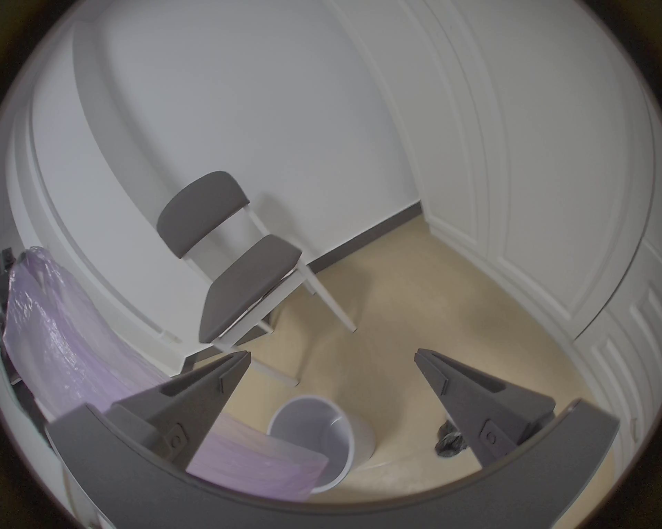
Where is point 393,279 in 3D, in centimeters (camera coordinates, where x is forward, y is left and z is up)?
(79.7, -28.9, -6.5)

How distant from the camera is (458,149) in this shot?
0.375 meters

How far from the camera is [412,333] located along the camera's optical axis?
57.6 cm

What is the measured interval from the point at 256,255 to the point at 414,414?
732 millimetres

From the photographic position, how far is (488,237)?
453 millimetres

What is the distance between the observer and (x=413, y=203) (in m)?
1.001

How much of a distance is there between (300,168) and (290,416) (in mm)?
963

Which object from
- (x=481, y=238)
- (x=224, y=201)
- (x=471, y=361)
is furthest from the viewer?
(x=224, y=201)

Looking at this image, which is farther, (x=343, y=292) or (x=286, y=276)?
(x=343, y=292)

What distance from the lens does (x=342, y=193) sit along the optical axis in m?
0.899

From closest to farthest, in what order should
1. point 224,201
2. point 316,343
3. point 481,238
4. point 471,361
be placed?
point 471,361 < point 481,238 < point 224,201 < point 316,343

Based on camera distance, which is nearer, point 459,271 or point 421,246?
point 459,271

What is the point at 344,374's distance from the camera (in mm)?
591

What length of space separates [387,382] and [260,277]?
1.678 ft

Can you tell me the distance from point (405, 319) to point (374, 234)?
586mm

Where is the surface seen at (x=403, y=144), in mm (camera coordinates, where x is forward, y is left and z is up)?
(611, -298, 494)

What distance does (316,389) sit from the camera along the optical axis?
0.595 m

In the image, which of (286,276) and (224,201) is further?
(224,201)

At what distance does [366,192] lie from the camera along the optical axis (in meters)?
0.918

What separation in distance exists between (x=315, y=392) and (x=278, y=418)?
0.260m

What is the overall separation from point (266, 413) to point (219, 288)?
55.4cm

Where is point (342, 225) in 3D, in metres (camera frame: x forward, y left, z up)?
(1.002, -0.067, 0.229)

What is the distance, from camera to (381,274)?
2.821 ft
